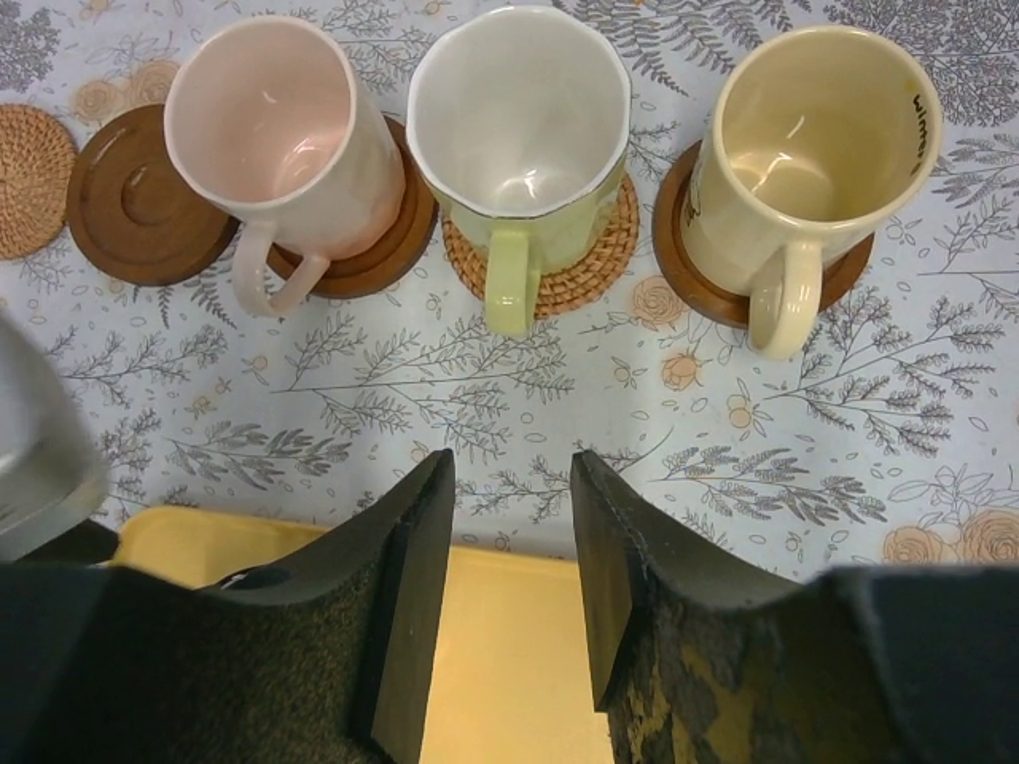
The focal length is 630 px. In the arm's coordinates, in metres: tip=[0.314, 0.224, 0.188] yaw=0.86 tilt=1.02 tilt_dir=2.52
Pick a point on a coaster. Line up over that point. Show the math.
Coaster: at (717, 303)
Where the gripper would land: (563, 471)
Offset right in the image ≈ 0.079 m
Offset up in the image ≈ 0.084 m
Image right, in the arm's axes = (cos(yaw), sin(yaw)) = (cos(0.86), sin(0.86)) = (0.652, 0.758)
Image up, in the arm's axes = (-sin(yaw), cos(yaw)) = (-0.758, 0.652)
Move = offset right × image right + offset up × image up = 0.079 × (0.652, 0.758) + 0.084 × (-0.758, 0.652) = (-0.012, 0.115) m
Target = tip + move = (0.314, 0.224) + (-0.012, 0.115) = (0.302, 0.339) m
Distance to move = √((-0.012)² + 0.115²) = 0.116 m
Lined up already (within 0.02 m)? 0.116 ≥ 0.02, so no
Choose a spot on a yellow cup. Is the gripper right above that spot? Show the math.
Yellow cup: at (518, 107)
Where the gripper would land: (563, 471)
Offset right in the image ≈ -0.014 m
Offset up in the image ≈ 0.162 m
Image right, in the arm's axes = (cos(yaw), sin(yaw)) = (cos(0.86), sin(0.86)) = (0.652, 0.758)
Image up, in the arm's axes = (-sin(yaw), cos(yaw)) = (-0.758, 0.652)
Move = offset right × image right + offset up × image up = -0.014 × (0.652, 0.758) + 0.162 × (-0.758, 0.652) = (-0.132, 0.095) m
Target = tip + move = (0.314, 0.224) + (-0.132, 0.095) = (0.182, 0.319) m
Distance to move = √((-0.132)² + 0.095²) = 0.163 m
Lined up (within 0.02 m)? 0.163 ≥ 0.02, so no
